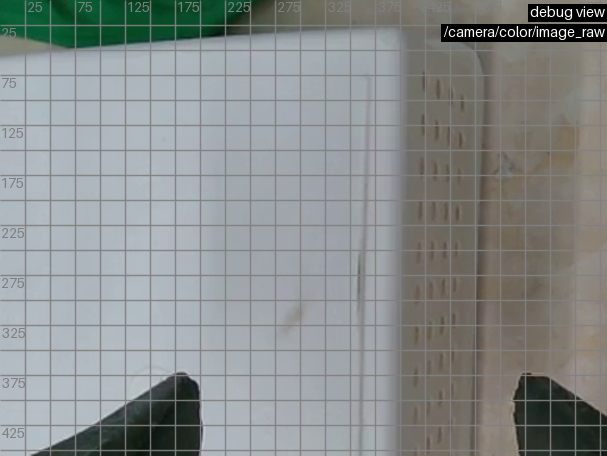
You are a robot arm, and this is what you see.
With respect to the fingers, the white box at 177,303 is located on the left.
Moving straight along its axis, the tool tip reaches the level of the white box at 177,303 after 9 cm.
